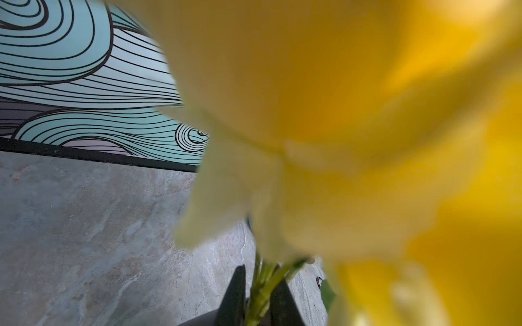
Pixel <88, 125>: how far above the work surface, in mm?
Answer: It's 38 mm up.
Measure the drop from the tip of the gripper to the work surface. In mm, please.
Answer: I'd estimate 251 mm.
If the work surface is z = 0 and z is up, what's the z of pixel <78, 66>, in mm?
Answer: It's 132 mm up.
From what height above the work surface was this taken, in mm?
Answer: It's 325 mm up.
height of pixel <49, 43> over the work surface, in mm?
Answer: It's 147 mm up.
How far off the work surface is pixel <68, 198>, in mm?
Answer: It's 0 mm up.
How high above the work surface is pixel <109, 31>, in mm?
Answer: It's 194 mm up.
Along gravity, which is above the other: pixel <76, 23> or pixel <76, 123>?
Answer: Pixel <76, 23> is higher.
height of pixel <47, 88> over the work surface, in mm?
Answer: Its height is 85 mm.
